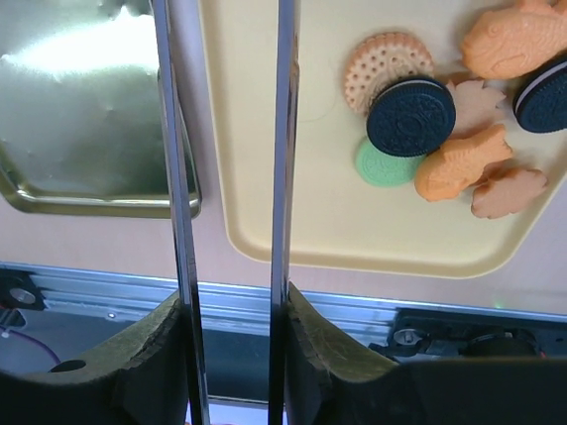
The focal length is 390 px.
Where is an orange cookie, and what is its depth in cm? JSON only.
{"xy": [385, 58], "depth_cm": 20.5}
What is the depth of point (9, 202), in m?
0.331
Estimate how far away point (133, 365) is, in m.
0.074
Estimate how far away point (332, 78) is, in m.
0.227
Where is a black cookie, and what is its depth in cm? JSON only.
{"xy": [411, 116], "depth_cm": 21.1}
